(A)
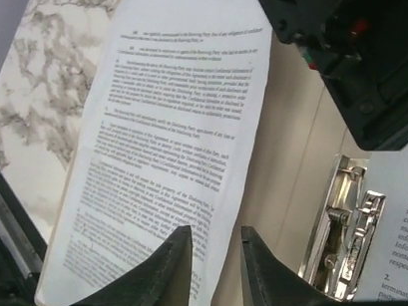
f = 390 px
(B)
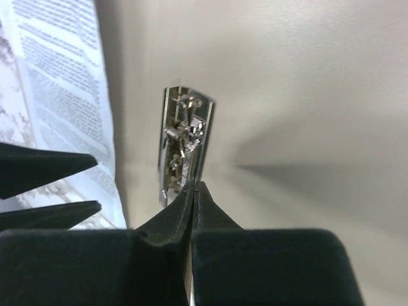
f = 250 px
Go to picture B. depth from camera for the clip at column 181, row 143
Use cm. 18.2 cm
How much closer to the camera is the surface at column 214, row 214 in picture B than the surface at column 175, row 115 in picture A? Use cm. 21.1 cm
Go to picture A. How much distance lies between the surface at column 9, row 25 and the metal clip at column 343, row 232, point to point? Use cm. 51.4 cm
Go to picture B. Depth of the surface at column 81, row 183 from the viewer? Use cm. 32.0 cm
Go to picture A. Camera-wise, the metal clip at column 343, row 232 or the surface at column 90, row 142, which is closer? The metal clip at column 343, row 232
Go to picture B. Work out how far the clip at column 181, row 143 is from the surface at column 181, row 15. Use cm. 8.2 cm
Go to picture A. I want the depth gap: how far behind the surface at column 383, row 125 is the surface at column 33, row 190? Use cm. 31.8 cm
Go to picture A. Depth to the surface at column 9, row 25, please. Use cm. 53.9 cm
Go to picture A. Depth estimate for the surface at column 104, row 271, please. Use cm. 32.4 cm
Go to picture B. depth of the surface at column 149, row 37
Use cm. 16.7 cm
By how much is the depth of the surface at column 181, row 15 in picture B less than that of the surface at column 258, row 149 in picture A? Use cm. 10.4 cm
